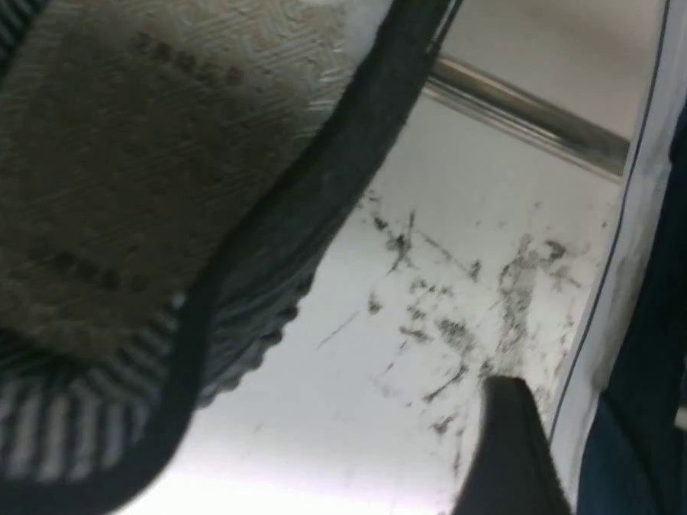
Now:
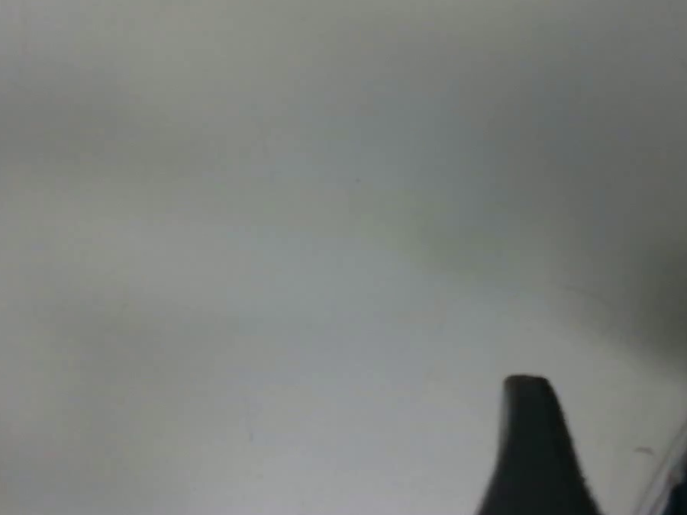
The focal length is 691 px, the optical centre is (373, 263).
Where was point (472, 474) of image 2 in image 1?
out of view
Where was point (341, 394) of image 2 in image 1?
out of view
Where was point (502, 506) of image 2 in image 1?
on the gripper
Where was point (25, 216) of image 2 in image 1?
out of view
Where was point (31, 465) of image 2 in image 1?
out of view
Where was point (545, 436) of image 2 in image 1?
on the gripper
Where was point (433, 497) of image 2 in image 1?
out of view
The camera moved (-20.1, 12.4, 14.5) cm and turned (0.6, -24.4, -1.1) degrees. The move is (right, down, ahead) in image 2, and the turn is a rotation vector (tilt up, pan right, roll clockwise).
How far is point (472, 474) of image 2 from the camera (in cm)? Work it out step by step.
Match in image 1: out of view, so can't triangulate
Estimated depth: about 15.6 cm
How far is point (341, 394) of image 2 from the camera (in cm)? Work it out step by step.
Match in image 1: out of view, so can't triangulate
Estimated depth: about 16.3 cm
